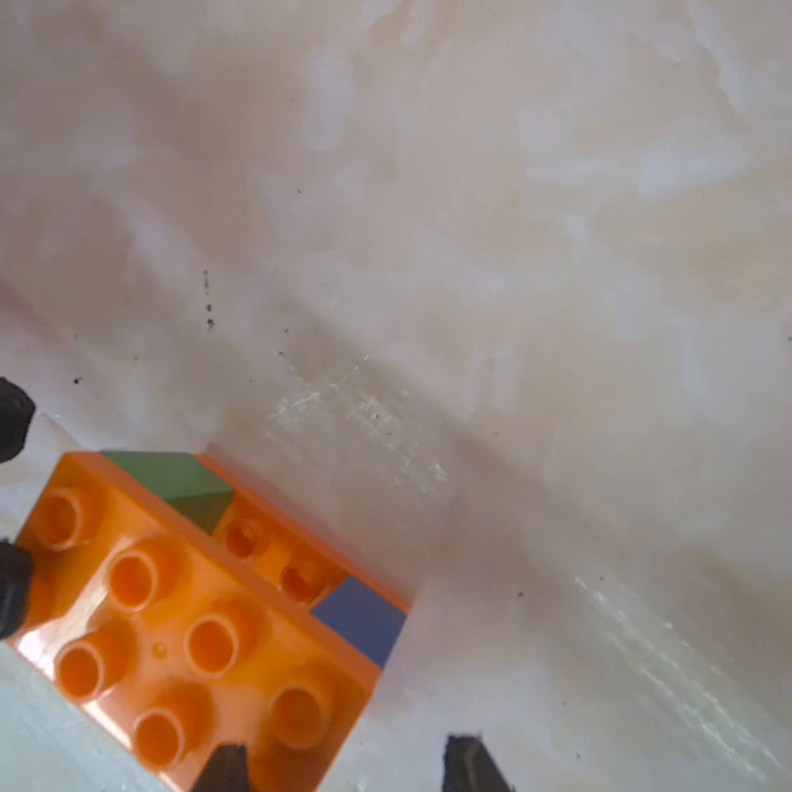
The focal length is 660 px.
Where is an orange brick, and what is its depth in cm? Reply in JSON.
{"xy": [201, 661], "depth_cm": 10.2}
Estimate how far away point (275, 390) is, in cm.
16.8
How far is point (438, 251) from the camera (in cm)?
16.3
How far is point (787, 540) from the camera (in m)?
0.14
